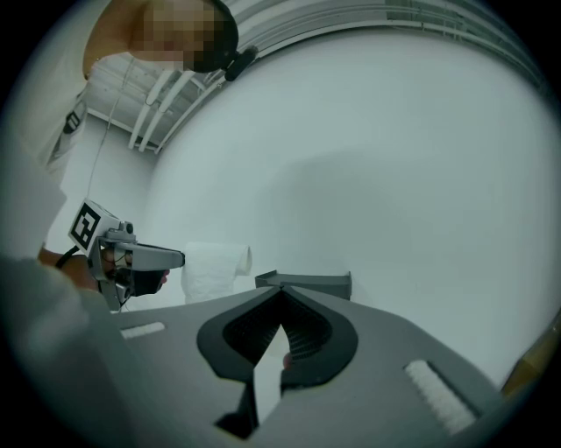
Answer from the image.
The range from the camera to pixel column 285, row 151 is thirty-eight centimetres.
In this image, the depth of pixel column 375, row 171 is roughly twenty-six centimetres.
Relative to the camera, pixel column 251, row 216 sits at a depth of thirty-eight centimetres.
Measured in 3D, the distance from pixel column 285, row 151 to pixel column 391, row 304 is forty-seven centimetres.
Of pixel column 278, row 193 and pixel column 361, row 241, the camera is farther from pixel column 278, row 193.
Relative to the camera, pixel column 391, row 304 sits at a depth of twenty centimetres.
